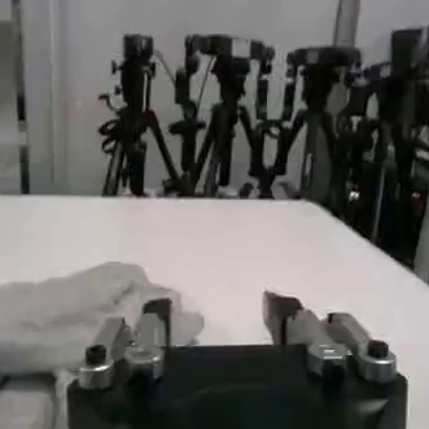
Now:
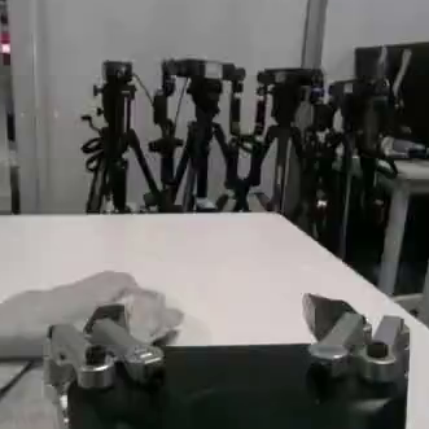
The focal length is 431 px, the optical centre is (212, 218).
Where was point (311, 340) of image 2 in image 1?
hidden
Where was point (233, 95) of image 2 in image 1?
[261, 76]
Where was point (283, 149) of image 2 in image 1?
[312, 136]
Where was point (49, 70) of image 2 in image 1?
[67, 47]
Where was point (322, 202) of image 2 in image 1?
[354, 194]
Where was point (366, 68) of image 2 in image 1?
[402, 52]
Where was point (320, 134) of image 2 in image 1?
[354, 120]
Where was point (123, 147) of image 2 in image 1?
[142, 128]
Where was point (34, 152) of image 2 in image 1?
[47, 132]
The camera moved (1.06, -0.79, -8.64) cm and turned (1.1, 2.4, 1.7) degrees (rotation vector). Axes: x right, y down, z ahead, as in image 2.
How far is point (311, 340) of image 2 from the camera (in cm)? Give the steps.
Match in image 1: hidden, so can't triangulate
Estimated depth ≈ 38.1 cm
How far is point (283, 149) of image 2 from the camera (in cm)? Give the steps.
Match in image 1: (312, 136)
Lens distortion: small
Corrected for the turn = (312, 136) rotated by (-1.1, -2.4, -1.7) degrees = (291, 143)
Disparity in x = 291 − 283 = 8 px, too small to triangulate
Estimated depth ≈ 135.4 cm
